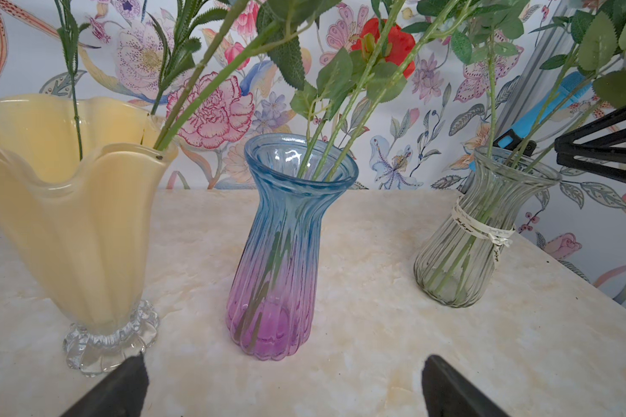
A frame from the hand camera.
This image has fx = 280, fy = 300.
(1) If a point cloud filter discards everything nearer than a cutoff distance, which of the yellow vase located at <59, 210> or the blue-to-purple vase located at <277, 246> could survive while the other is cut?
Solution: the blue-to-purple vase
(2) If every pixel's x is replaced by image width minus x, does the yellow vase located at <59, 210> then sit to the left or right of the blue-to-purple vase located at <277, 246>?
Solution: right
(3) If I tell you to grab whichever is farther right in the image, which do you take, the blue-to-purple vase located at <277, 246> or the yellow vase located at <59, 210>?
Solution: the blue-to-purple vase
